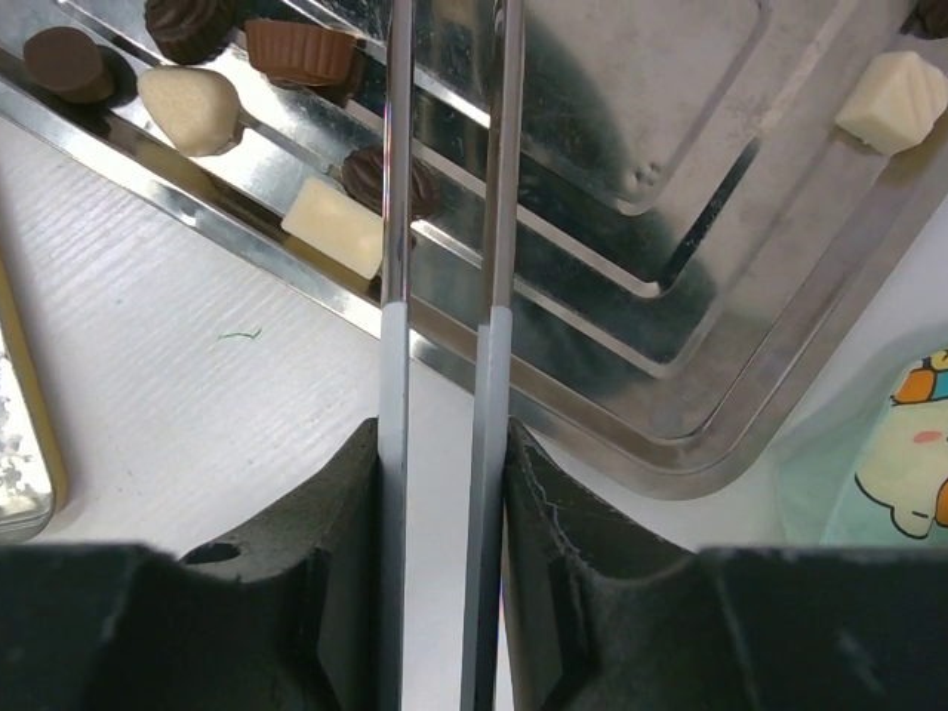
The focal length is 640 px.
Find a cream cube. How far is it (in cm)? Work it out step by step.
Location: (902, 95)
Opposite edges: (860, 78), (932, 126)
Apparent size = √((932 − 860)² + (126 − 78)²) = 87 px
True size ≈ 2.9 cm
Distance = focal length × true size ÷ apparent size = 640 × 2.9 ÷ 87 = 21.3 cm
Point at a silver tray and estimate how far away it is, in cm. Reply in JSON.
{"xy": [720, 225], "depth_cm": 23.6}
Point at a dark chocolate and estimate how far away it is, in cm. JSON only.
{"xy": [362, 163], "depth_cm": 21.7}
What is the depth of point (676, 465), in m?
0.245
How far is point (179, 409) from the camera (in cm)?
24.6
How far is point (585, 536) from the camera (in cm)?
7.9
